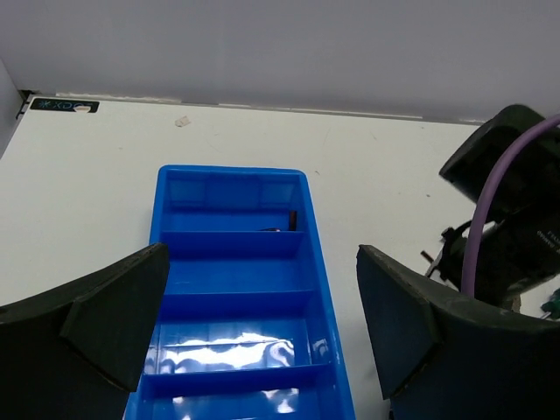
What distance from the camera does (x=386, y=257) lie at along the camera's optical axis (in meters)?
0.12

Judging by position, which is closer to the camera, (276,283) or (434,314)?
(434,314)

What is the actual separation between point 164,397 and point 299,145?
45.8 cm

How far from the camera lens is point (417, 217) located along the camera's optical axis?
57.9 centimetres

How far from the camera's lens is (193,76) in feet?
2.16

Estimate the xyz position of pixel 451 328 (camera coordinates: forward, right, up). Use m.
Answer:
(0.068, 0.036, -0.023)

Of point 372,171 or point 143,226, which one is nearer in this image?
point 143,226

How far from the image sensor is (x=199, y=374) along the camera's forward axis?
0.34 m

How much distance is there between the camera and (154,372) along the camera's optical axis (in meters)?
0.37

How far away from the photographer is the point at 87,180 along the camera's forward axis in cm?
52.2

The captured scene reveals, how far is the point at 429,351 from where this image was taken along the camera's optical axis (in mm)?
78

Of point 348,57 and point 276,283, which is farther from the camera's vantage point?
point 348,57

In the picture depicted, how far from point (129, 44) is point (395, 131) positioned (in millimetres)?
537

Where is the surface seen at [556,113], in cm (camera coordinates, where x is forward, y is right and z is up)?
(83.2, 69.2, 24.5)

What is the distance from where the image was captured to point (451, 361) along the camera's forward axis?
68 mm

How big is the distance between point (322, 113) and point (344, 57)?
0.12 meters

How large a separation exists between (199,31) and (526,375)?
657mm
